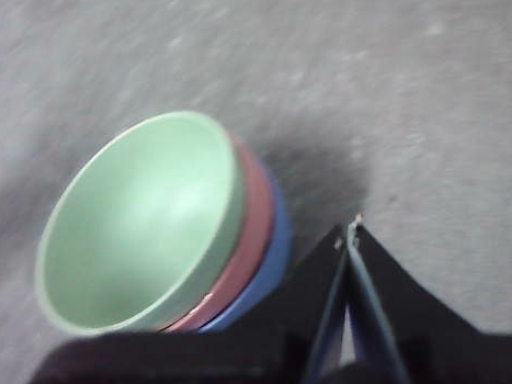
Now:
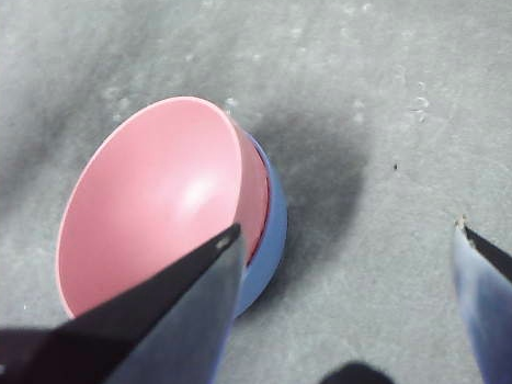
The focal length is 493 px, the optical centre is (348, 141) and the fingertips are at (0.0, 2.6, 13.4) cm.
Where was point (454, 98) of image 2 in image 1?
[445, 135]
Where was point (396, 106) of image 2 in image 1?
[392, 143]
